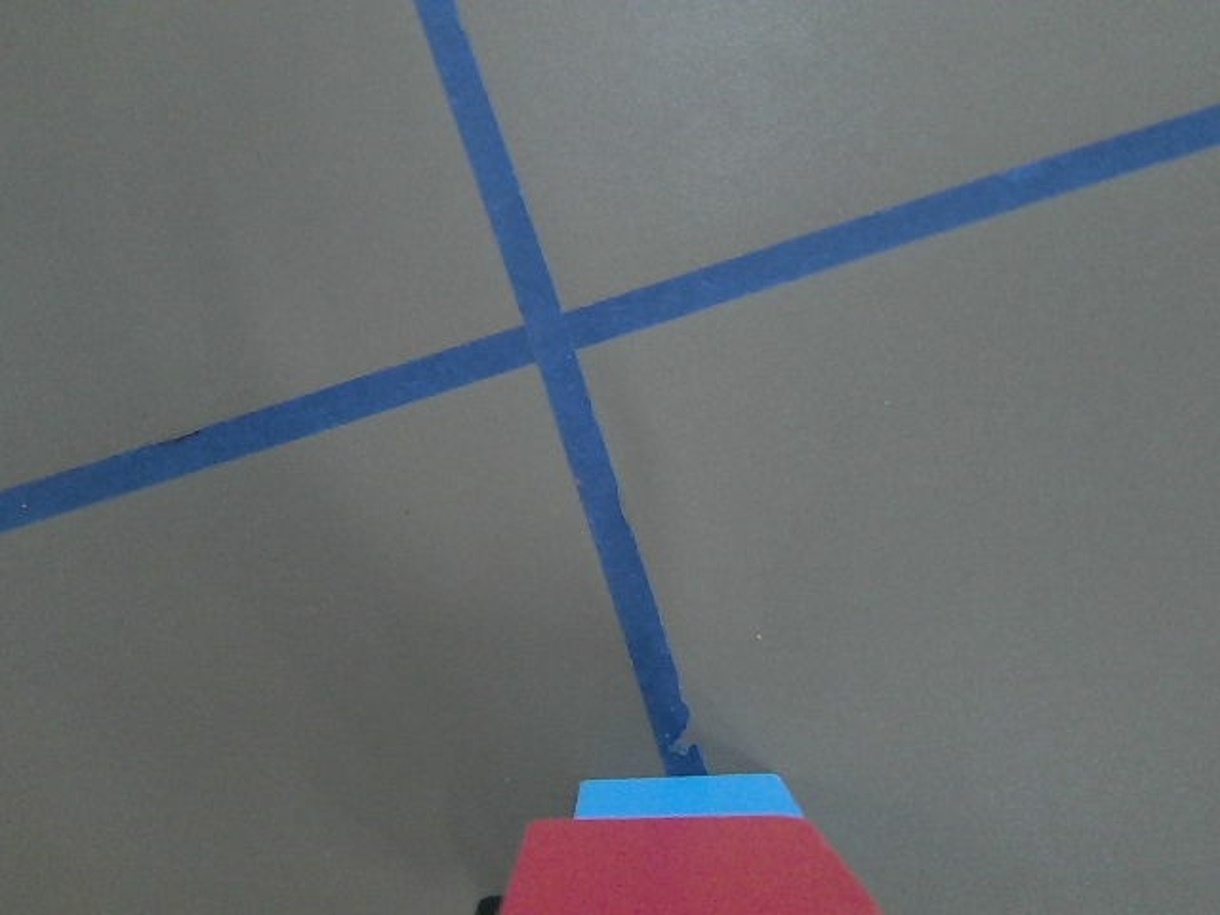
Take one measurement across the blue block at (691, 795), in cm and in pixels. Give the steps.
Real size ≈ 4.8 cm
Edges: (578, 797), (791, 795)
Apparent size = √((791 - 578)² + (797 - 795)²) = 213 px
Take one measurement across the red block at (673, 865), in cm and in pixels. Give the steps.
Real size ≈ 5.2 cm
Edges: (517, 865), (845, 865)
Apparent size = 845 - 517 = 328 px
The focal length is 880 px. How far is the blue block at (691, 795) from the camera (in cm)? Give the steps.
Depth = focal length × real size / apparent size = 880 × 4.8 / 213 = 19.8 cm
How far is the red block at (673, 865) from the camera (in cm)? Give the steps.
Depth = focal length × real size / apparent size = 880 × 5.2 / 328 = 14.0 cm
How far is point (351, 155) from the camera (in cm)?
22.6
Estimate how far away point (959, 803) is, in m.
0.214
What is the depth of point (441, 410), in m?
0.222
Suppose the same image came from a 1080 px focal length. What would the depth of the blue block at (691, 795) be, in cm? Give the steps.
Depth = focal length × real size / apparent size = 1080 × 4.8 / 213 = 24.3 cm
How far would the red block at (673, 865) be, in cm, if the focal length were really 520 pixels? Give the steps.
Depth = focal length × real size / apparent size = 520 × 5.2 / 328 = 8.2 cm
